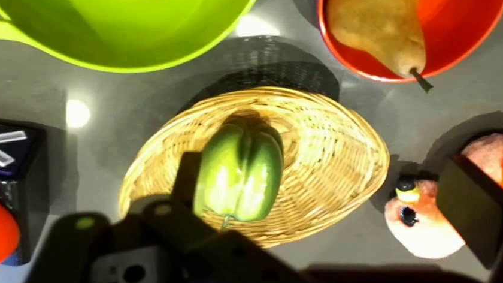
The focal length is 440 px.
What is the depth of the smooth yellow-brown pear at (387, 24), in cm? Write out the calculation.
Physical span ~ 6.1 cm
Edges: (331, 33), (419, 20)
Span in pixels = sqrt((419 - 331)**2 + (33 - 20)**2) = 89 px
Distance from the camera = focal length * physical span / span in pixels = 440 * 6.1 / 89 = 30.2 cm
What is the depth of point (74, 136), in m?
0.419
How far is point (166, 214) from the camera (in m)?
0.113
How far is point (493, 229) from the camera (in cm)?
12.8
